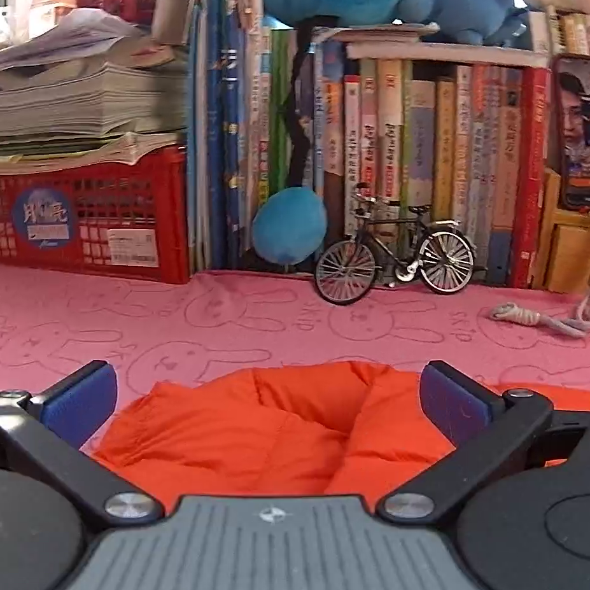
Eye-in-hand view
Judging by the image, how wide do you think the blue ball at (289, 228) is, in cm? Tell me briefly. Edge to edge, the blue ball at (289, 228) spans 7.6 centimetres.
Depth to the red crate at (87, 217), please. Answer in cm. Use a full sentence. Along the camera's viewing axis, the red crate at (87, 217) is 49.3 centimetres out.
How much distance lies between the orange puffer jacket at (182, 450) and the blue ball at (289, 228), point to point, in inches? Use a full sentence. The direct distance between the orange puffer jacket at (182, 450) and the blue ball at (289, 228) works out to 11.0 inches.
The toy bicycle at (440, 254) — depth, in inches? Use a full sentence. Looking through the camera, the toy bicycle at (440, 254) is about 17.7 inches away.
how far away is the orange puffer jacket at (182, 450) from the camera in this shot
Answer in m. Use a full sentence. The distance from the camera to the orange puffer jacket at (182, 450) is 0.180 metres.
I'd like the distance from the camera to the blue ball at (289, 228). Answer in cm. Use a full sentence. The z-distance from the camera to the blue ball at (289, 228) is 43.4 centimetres.
